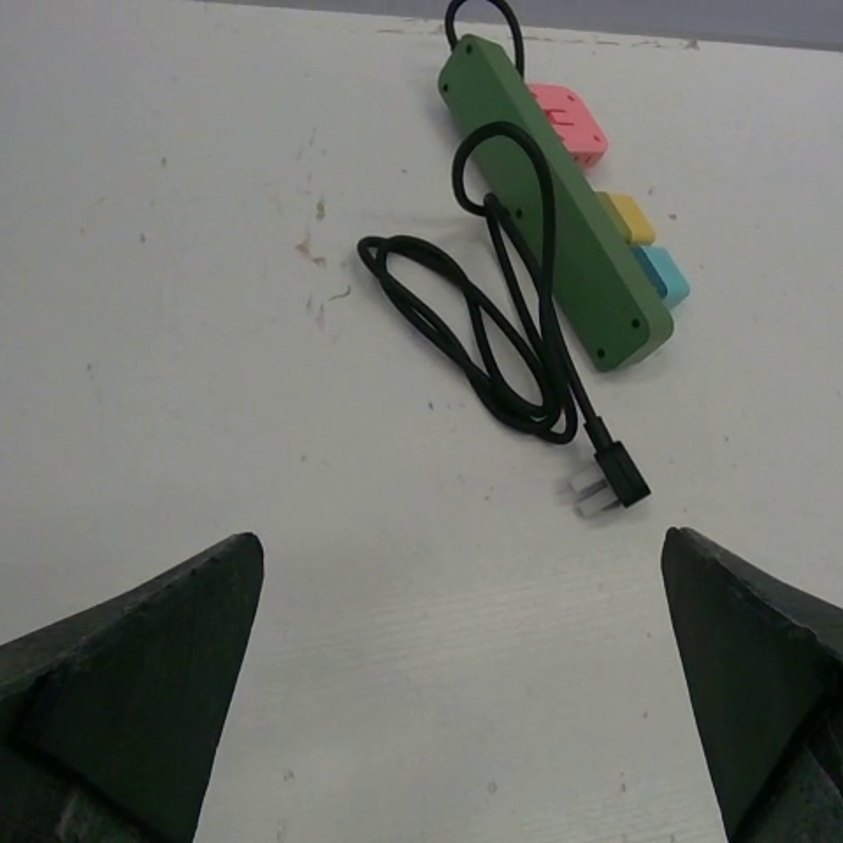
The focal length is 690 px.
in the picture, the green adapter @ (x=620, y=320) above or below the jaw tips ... above
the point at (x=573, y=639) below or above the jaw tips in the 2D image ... below
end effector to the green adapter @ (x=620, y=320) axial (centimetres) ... 24.1
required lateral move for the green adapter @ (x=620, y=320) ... right
